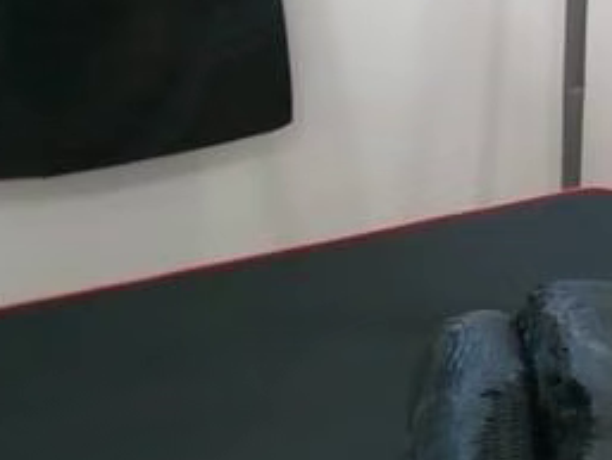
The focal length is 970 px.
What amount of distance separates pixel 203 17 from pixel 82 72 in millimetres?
118

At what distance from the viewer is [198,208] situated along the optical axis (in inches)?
42.50

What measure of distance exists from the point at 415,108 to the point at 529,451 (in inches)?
39.16

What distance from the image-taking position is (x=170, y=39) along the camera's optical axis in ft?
2.939

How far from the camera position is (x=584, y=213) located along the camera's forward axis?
2.073 feet

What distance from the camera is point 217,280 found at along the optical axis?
2.097ft

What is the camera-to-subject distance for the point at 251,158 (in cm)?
105.2

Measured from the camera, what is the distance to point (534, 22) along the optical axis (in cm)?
101.2

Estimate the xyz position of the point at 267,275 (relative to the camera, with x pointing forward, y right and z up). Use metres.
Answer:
(0.635, -0.022, -0.029)

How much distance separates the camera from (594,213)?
63.1 centimetres

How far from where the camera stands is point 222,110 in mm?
951

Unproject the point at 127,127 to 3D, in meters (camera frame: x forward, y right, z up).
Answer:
(0.941, -0.163, 0.097)

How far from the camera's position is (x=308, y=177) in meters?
1.085

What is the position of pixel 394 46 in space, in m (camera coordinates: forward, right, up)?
(0.999, 0.093, 0.191)

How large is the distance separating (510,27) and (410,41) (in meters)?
0.113
